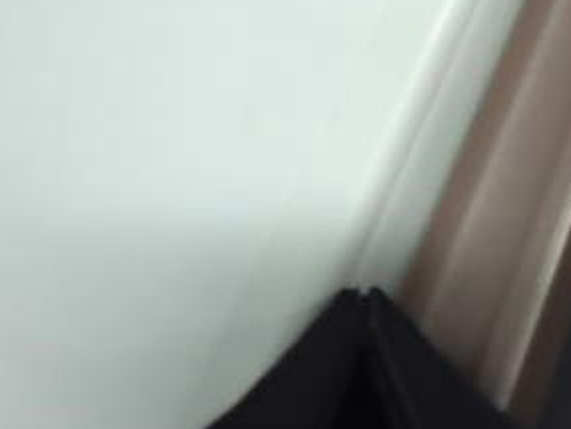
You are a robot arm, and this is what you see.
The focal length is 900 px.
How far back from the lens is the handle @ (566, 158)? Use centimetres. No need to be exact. About 14 cm
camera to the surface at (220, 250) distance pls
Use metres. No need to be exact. About 0.15 m
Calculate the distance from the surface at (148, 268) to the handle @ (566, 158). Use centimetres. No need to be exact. About 7 cm
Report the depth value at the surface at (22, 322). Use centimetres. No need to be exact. About 17 cm
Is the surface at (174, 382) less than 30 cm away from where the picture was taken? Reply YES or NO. YES
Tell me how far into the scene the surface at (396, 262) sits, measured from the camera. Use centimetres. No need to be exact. About 15 cm
